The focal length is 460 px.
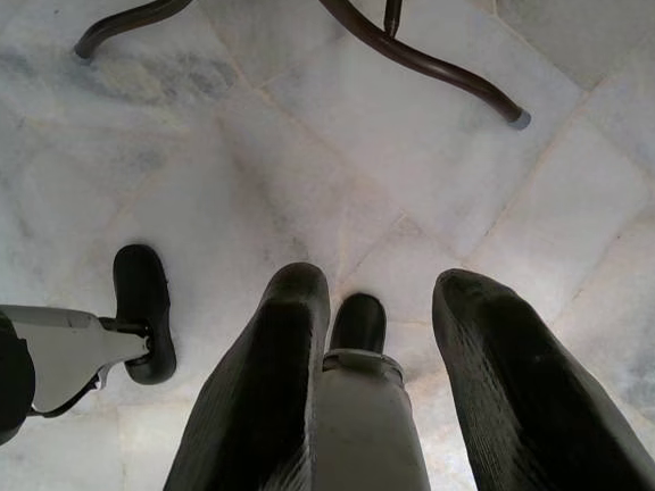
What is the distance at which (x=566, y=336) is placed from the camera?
0.64 metres

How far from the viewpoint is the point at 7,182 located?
693 millimetres

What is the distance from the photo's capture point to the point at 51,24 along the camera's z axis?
0.69 metres

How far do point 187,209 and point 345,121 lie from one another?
263 mm

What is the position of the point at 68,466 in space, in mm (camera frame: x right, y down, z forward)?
(-382, 327, 678)

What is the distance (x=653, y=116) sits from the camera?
636 mm

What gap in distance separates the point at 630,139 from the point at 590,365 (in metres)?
0.32

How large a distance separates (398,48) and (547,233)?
1.089 feet

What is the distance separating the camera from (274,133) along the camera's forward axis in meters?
0.67

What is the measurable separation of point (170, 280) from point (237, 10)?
0.41m

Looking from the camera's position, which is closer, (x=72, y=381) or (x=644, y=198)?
(x=72, y=381)

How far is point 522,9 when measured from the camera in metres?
0.65

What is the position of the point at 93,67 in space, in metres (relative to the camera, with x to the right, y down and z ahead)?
(-0.348, -0.265, 0.687)

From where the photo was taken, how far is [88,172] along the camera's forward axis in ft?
2.24

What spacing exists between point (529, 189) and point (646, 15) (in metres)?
0.30

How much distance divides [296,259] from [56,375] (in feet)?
1.10

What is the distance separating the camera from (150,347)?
623 mm

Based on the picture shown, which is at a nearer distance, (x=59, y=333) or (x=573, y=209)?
(x=59, y=333)

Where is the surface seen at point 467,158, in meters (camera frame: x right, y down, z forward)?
(0.199, -0.123, 0.647)

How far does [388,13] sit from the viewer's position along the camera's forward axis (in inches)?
20.66
